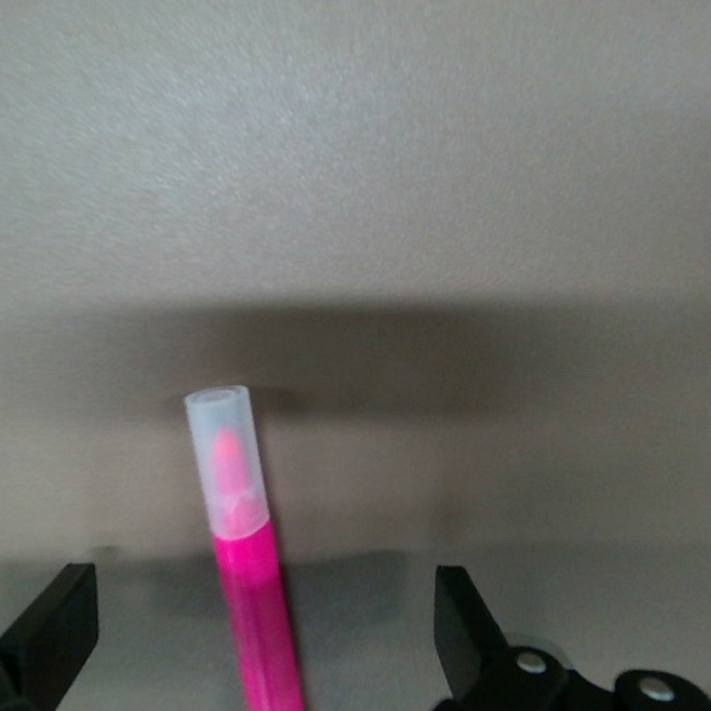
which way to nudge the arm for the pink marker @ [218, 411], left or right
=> Left.
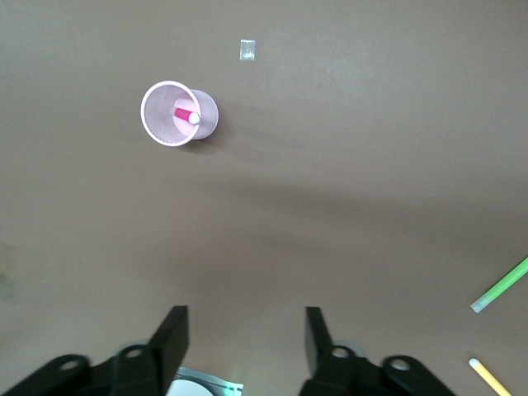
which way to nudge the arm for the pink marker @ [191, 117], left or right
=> Left.
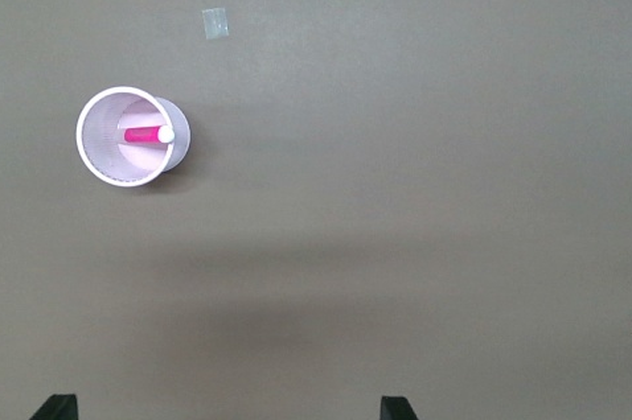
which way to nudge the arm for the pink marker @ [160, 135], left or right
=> Left.
